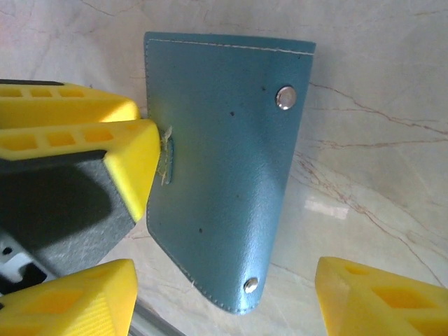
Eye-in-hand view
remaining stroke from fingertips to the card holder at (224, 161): 20 mm.
